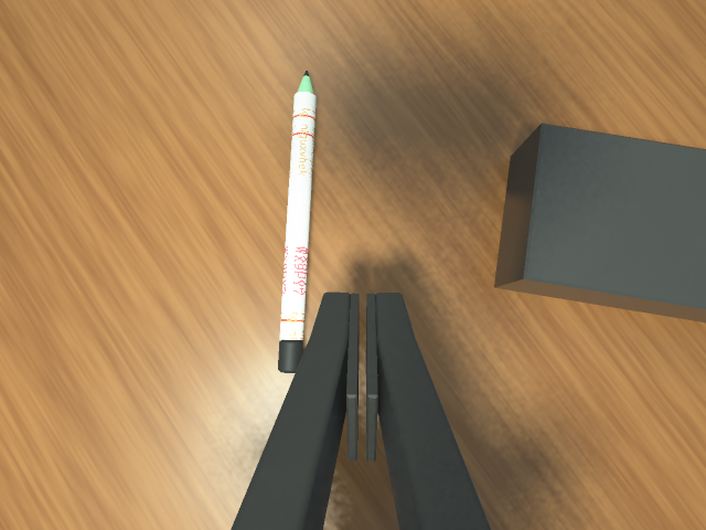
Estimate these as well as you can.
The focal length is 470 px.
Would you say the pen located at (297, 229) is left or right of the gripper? The answer is left.
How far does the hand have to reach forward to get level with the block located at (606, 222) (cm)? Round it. The block located at (606, 222): 4 centimetres.
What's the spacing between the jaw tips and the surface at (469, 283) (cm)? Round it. It measures 7 centimetres.
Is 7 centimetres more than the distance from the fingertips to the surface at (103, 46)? no
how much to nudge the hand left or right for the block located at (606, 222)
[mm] From here, 81 millimetres to the right.
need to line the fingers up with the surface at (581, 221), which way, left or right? Pretty sure it's right.
